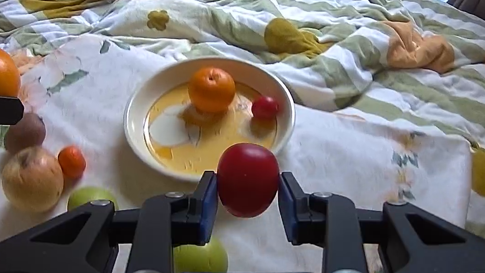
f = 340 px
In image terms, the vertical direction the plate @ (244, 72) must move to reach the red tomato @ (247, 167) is down.
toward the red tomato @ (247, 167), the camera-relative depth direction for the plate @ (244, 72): closer
